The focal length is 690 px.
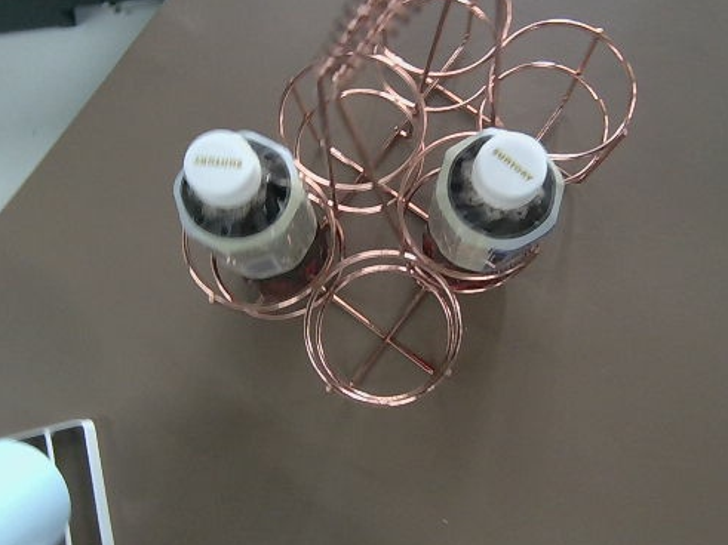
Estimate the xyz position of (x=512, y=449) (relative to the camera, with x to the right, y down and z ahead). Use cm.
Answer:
(10.4, 12.4, 48.2)

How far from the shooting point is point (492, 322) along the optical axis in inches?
19.45

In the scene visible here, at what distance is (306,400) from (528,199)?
0.853 ft

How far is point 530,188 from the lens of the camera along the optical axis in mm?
300

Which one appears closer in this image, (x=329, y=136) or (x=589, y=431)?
(x=589, y=431)

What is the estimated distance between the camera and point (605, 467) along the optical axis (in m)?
0.47

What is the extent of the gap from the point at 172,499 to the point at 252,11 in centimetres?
37.3

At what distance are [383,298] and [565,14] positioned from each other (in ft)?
0.85

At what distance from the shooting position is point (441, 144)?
51.2 centimetres

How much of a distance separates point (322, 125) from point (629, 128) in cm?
23.1

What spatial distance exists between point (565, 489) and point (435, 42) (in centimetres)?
34.0

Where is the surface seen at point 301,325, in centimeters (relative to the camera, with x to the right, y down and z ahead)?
(-4.5, 3.8, 50.8)

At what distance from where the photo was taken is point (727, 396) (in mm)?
470

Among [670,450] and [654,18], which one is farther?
[654,18]

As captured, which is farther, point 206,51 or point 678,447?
point 206,51

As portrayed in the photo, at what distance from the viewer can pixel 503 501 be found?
1.569 ft

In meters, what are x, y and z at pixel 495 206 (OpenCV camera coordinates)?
(0.060, -0.030, 0.310)

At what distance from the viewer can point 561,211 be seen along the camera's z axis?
0.50 metres

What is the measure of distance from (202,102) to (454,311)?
0.25 metres

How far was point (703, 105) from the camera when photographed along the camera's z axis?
19.56 inches

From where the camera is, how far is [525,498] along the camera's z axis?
0.48m
